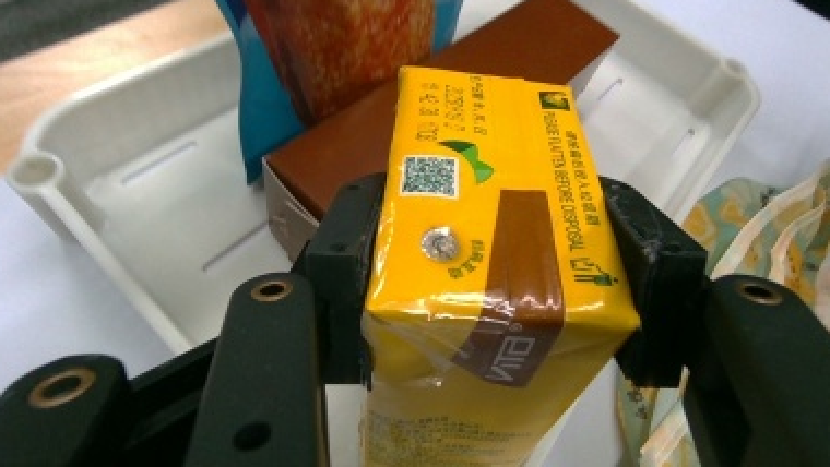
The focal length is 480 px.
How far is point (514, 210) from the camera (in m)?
0.086
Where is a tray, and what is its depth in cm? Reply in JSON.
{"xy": [127, 173], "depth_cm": 20.3}
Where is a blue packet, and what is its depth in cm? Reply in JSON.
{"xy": [339, 9], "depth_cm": 15.4}
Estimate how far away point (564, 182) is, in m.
0.092
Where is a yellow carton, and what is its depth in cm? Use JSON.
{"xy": [501, 317], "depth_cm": 7.2}
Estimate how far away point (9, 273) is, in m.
0.175
